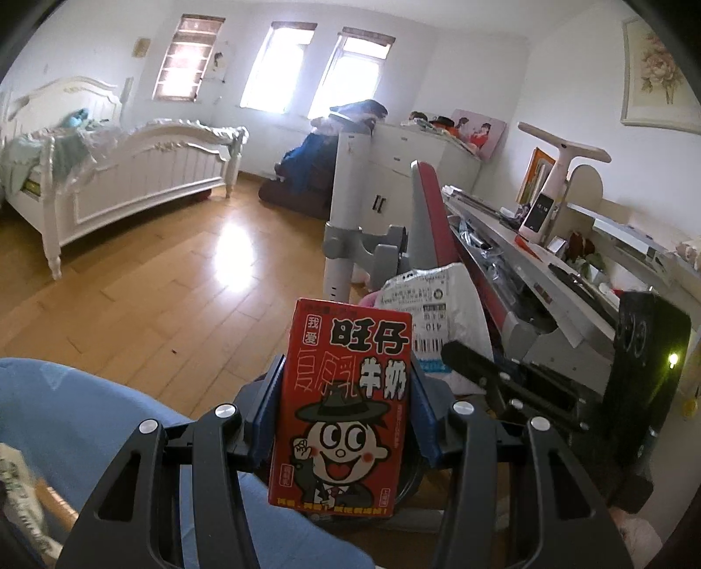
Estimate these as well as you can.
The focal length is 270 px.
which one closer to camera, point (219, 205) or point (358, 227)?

point (358, 227)

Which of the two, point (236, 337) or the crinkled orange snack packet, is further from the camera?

not in frame

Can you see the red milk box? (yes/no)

yes

